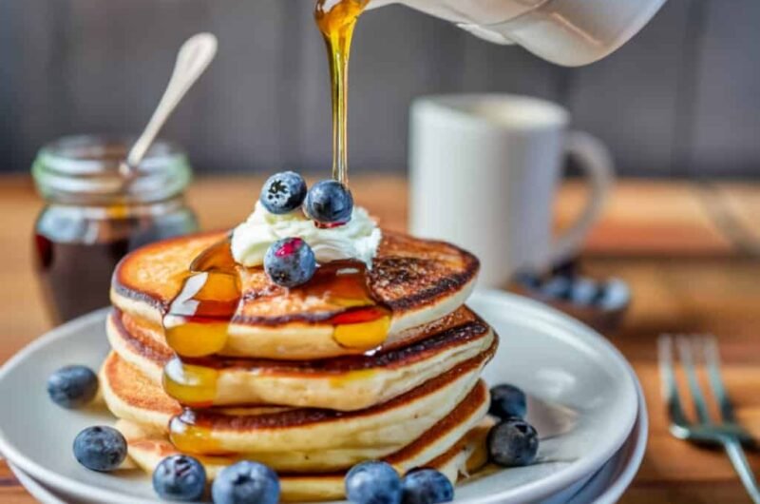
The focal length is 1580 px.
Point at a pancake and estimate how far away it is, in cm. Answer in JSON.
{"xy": [297, 424], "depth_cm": 52.0}
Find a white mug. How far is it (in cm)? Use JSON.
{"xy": [499, 180], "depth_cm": 75.8}
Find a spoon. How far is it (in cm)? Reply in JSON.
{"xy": [172, 96], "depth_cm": 68.1}
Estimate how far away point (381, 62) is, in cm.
95.6
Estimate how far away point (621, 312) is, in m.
0.711
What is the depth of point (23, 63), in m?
0.932
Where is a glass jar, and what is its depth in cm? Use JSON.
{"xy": [102, 214], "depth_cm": 68.1}
